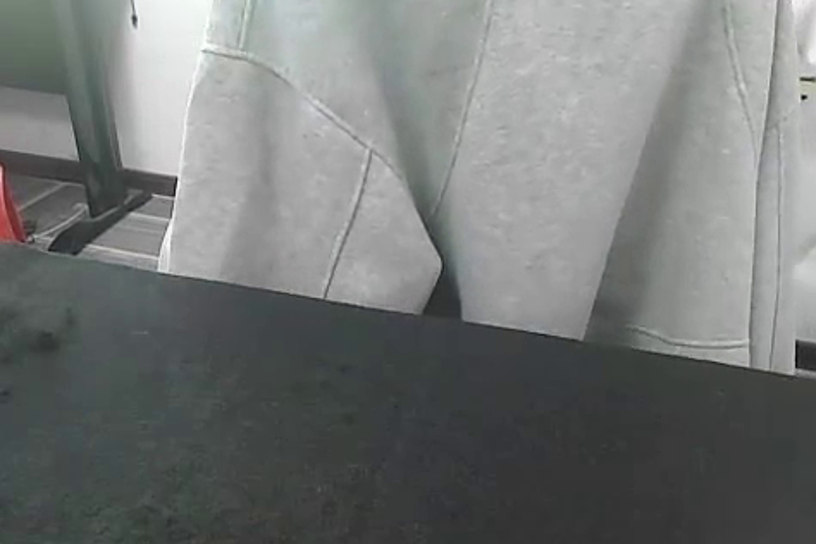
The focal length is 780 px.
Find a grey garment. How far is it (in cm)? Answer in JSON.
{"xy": [574, 133], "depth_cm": 65.0}
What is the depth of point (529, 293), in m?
0.715
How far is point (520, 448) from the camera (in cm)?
45.2
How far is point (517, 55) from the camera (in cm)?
62.6
